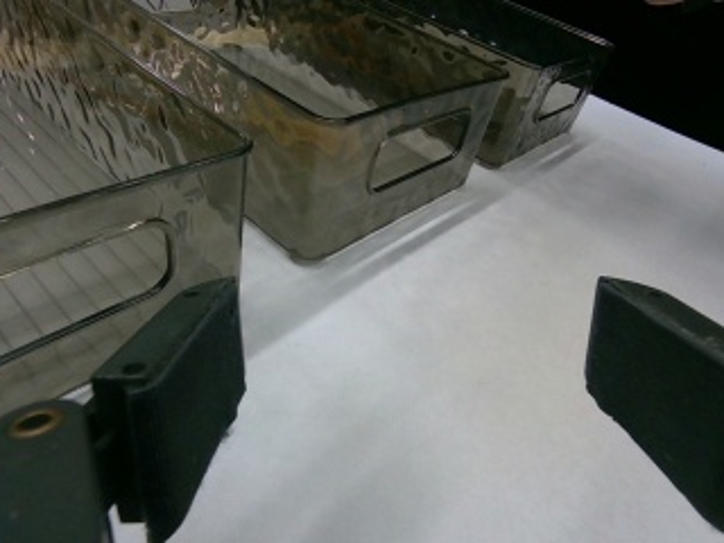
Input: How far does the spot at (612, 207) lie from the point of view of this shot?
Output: Maybe 35.0 centimeters.
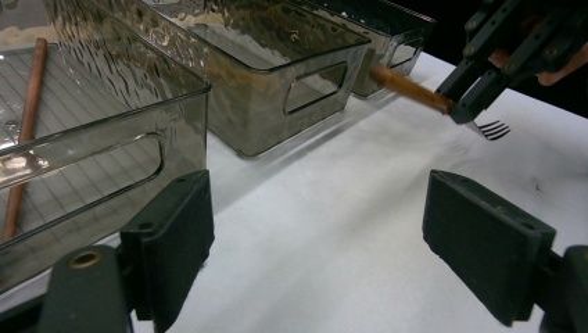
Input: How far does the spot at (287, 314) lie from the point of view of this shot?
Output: Maybe 15.7 centimeters.
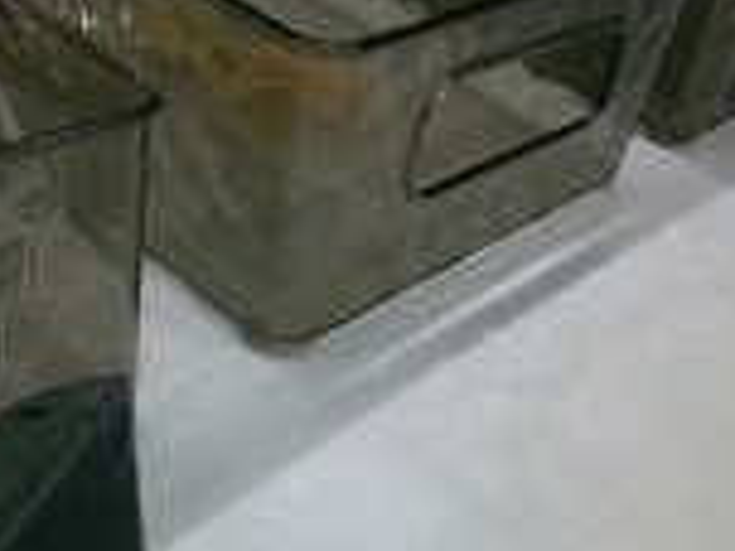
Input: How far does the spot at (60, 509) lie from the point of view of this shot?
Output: Maybe 8.0 centimeters.
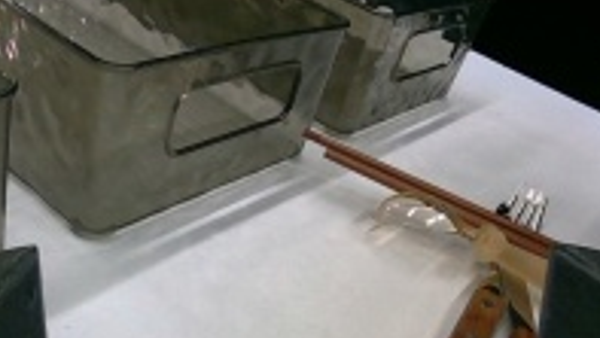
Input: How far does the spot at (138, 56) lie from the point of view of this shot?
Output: Maybe 41.6 centimeters.
